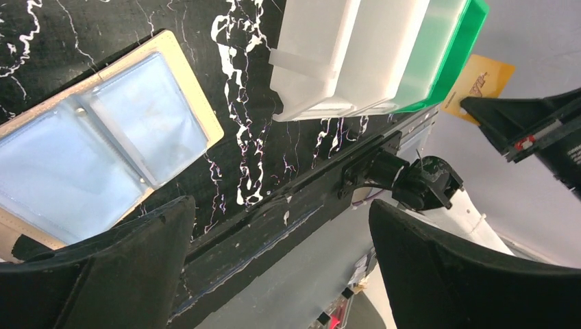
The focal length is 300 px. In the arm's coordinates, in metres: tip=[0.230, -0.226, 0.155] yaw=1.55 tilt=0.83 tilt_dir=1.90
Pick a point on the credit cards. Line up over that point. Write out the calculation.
Credit cards: pixel (103, 137)
Where the gripper would land: (159, 120)
Error right in the image: about -0.039 m
Error up in the image: about 0.000 m
Image right, in the arm's axes = (cos(yaw), sin(yaw)) = (cos(1.55), sin(1.55)) = (0.021, 1.000)
Image up, in the arm's axes = (-sin(yaw), cos(yaw)) = (-1.000, 0.021)
Move = error right * image right + error up * image up = -0.039 * (0.021, 1.000) + 0.000 * (-1.000, 0.021) = (-0.001, -0.039) m
New position = tip + move = (0.230, -0.226) + (-0.001, -0.039) = (0.229, -0.265) m
Distance to move = sqrt((-0.001)^2 + (-0.039)^2) = 0.039 m
Lined up to begin with (within 0.02 m)? 0.039 >= 0.02, so no
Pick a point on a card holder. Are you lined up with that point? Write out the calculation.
Card holder: pixel (194, 92)
Where the gripper would land: (159, 120)
Error right in the image: about 0.036 m
Error up in the image: about 0.010 m
Image right, in the arm's axes = (cos(yaw), sin(yaw)) = (cos(1.55), sin(1.55)) = (0.021, 1.000)
Image up, in the arm's axes = (-sin(yaw), cos(yaw)) = (-1.000, 0.021)
Move = error right * image right + error up * image up = 0.036 * (0.021, 1.000) + 0.010 * (-1.000, 0.021) = (-0.009, 0.036) m
New position = tip + move = (0.230, -0.226) + (-0.009, 0.036) = (0.221, -0.190) m
Distance to move = sqrt((-0.009)^2 + 0.036^2) = 0.037 m
Lined up (within 0.02 m)? 0.037 >= 0.02, so no
